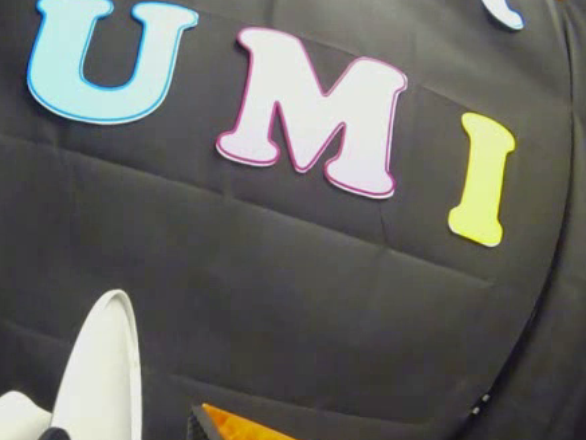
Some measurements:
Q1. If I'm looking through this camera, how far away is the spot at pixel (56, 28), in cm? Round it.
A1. 70

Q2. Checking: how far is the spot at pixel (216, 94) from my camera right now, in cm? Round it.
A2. 77

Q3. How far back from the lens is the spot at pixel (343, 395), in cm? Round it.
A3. 80

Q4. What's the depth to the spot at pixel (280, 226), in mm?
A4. 782

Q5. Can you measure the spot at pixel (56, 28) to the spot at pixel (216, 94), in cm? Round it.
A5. 36

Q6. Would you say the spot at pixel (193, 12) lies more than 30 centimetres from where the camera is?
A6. Yep

